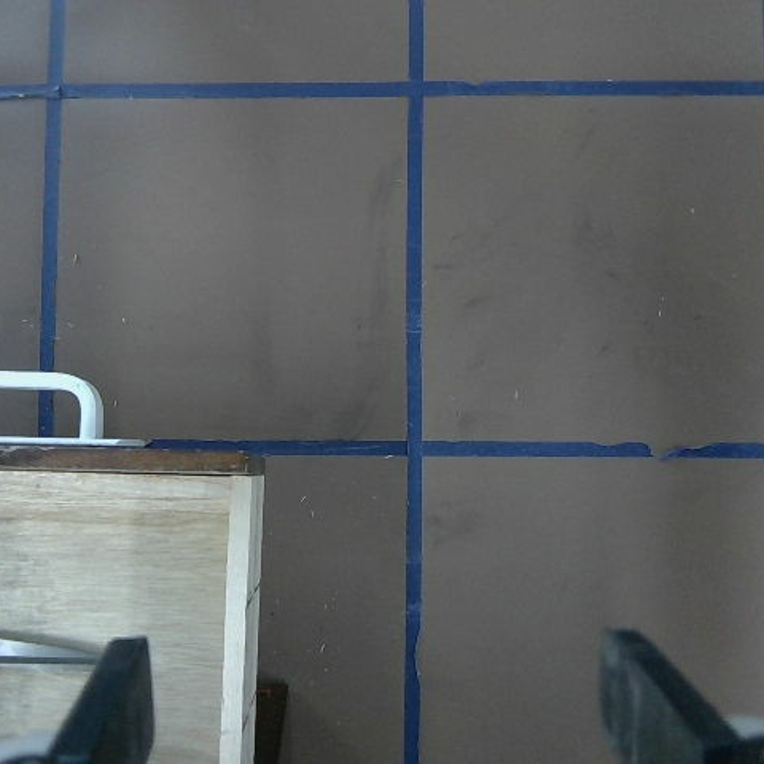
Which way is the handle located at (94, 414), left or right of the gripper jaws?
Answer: left
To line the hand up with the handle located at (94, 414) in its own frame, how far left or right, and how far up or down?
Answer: 11.5 cm to the left, 2.5 cm up
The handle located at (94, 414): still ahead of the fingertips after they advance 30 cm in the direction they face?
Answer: no
